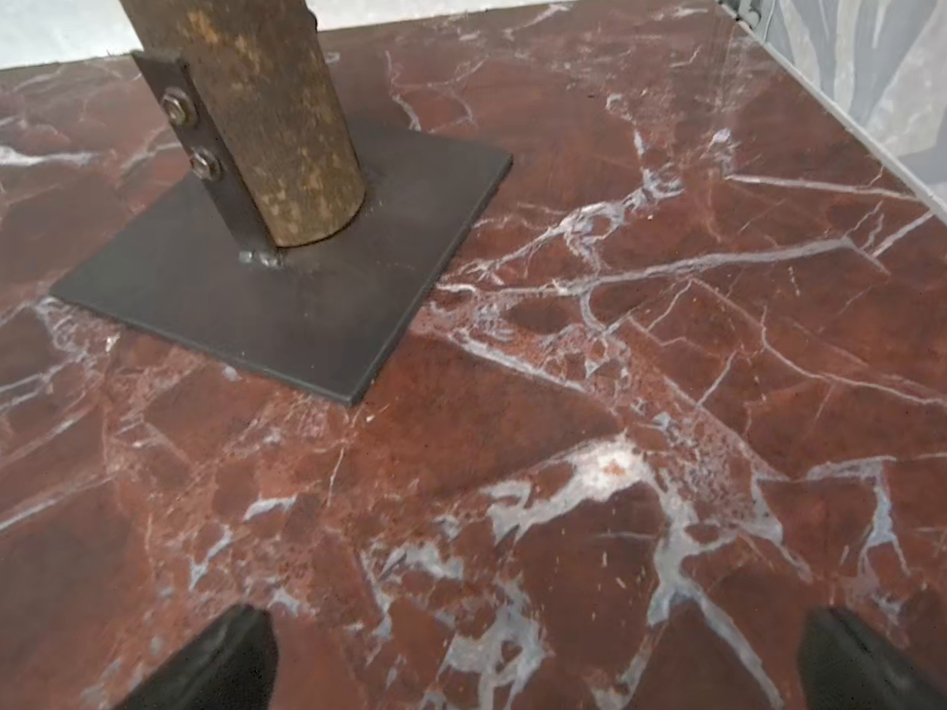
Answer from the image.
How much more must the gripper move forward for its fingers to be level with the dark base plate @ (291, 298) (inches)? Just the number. 5.3
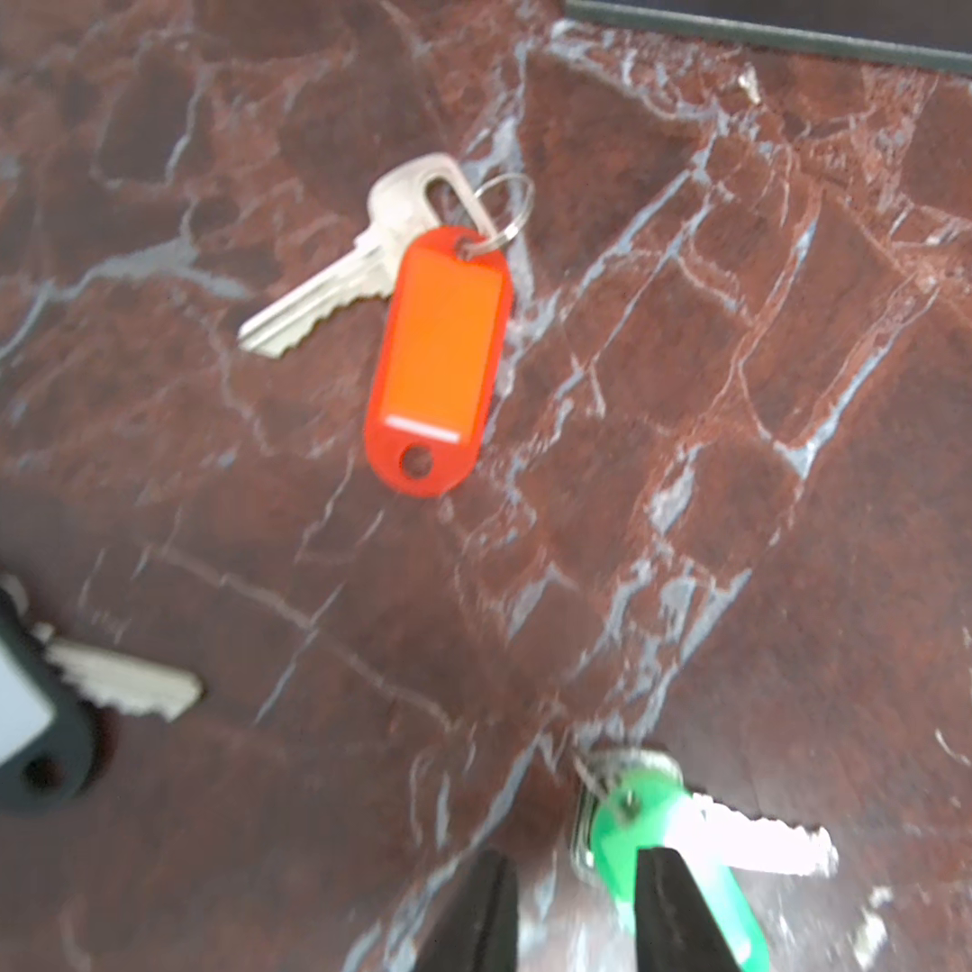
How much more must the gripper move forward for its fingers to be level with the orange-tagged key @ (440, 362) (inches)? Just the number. 2.2
